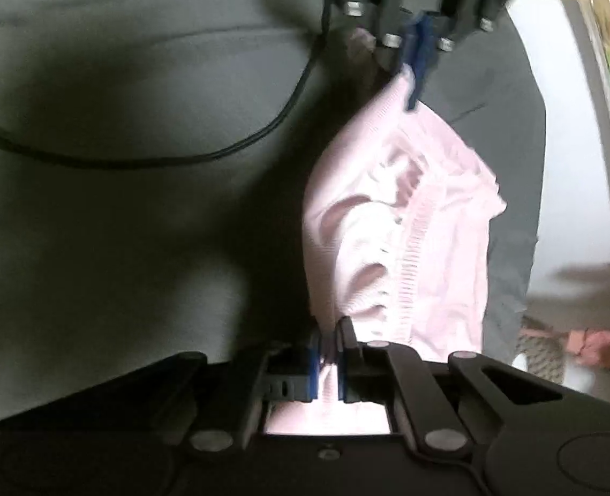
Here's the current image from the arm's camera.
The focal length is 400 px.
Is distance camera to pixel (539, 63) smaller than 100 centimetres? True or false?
True
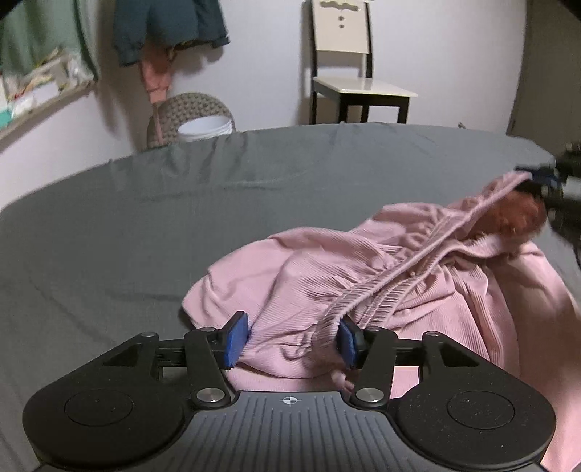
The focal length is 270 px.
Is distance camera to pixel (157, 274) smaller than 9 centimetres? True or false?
False
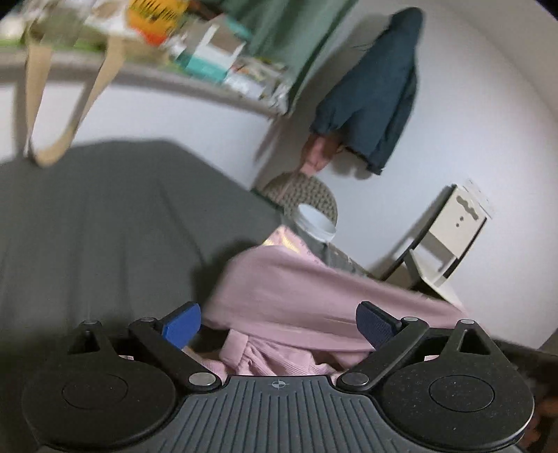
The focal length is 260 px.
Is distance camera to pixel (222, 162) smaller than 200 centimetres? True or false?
True
